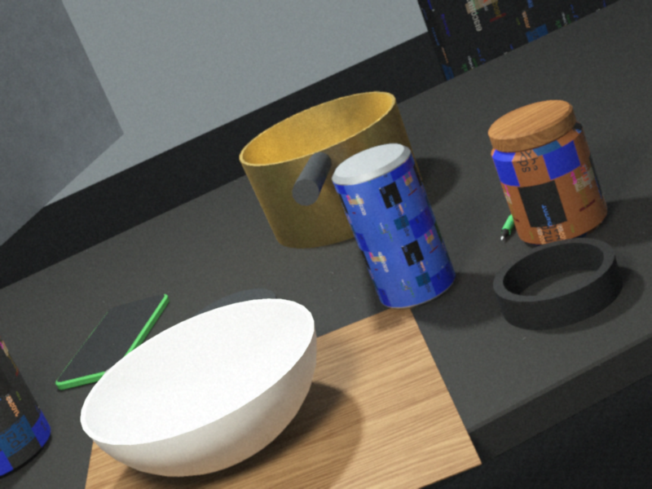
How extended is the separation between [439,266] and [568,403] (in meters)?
0.192

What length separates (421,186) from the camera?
869 mm

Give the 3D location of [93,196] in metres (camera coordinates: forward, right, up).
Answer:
(5.063, -1.075, 0.220)

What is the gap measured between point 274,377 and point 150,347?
10.2cm

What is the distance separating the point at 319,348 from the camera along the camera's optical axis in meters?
0.885

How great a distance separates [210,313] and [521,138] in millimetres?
280

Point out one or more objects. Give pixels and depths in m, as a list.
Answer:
- phone [112, 341]: 1.042 m
- can [394, 226]: 0.855 m

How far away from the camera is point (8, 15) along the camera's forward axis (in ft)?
17.459

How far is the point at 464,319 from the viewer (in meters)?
0.840

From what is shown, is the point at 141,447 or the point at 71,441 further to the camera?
the point at 71,441

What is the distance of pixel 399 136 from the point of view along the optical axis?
1089 mm

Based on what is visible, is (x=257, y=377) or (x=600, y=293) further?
(x=257, y=377)

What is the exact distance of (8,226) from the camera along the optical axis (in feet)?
16.305

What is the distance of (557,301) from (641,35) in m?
0.659

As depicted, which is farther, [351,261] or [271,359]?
[351,261]

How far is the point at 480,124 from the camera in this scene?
4.077 ft

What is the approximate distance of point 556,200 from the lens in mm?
871

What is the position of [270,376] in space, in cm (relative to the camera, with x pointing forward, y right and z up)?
(84.3, -4.2, -10.2)
